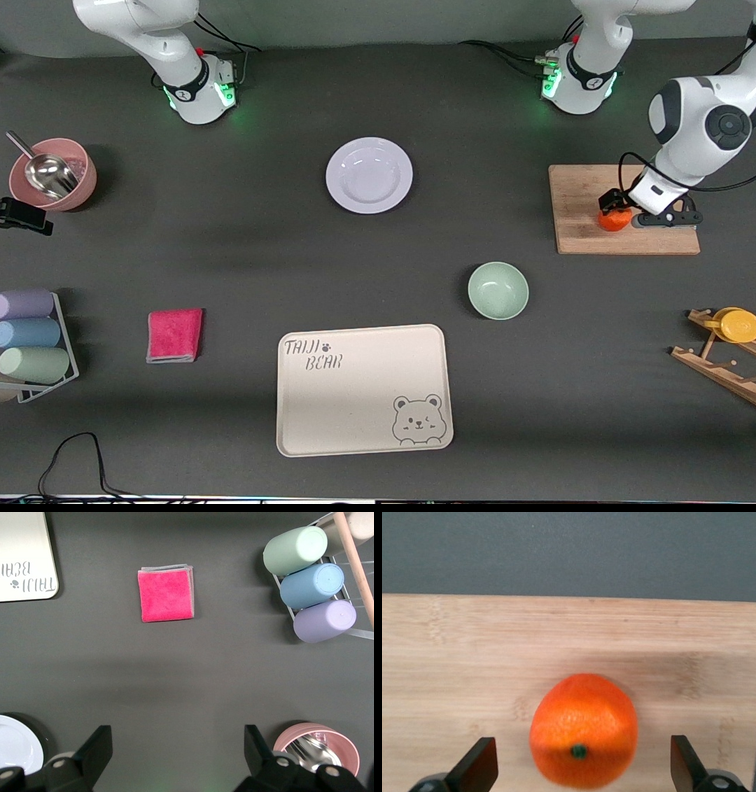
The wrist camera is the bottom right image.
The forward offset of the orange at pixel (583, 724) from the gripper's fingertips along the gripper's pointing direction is 0.3 inches.
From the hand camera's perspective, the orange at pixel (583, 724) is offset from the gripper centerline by 0.6 inches up.
